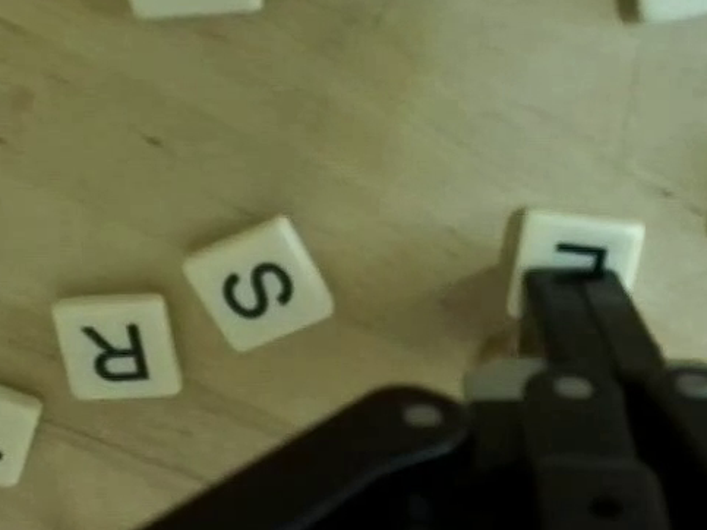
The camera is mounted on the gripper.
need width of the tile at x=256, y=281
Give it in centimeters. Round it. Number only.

2

